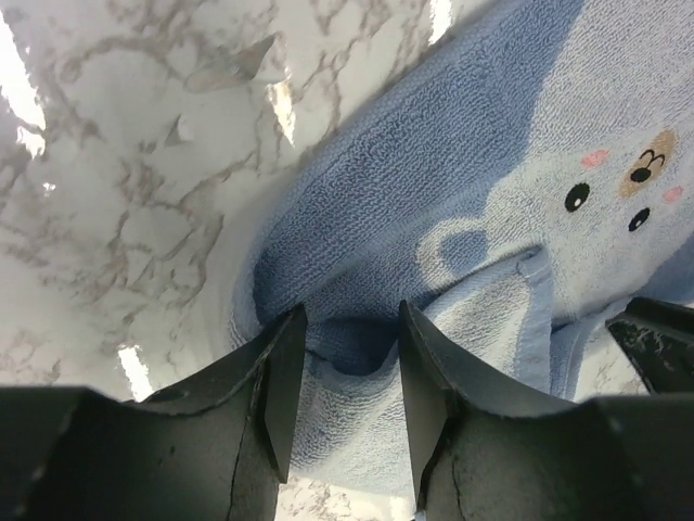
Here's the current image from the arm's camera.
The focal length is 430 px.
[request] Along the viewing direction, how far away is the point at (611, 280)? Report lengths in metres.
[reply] approximately 0.225 metres
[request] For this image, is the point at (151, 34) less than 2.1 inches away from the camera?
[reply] no
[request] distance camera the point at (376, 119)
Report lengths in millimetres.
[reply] approximately 121 millimetres
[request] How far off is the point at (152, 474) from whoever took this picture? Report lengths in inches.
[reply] approximately 1.8 inches
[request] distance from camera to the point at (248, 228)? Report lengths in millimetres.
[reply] approximately 127 millimetres
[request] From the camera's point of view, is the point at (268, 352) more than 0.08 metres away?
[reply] yes
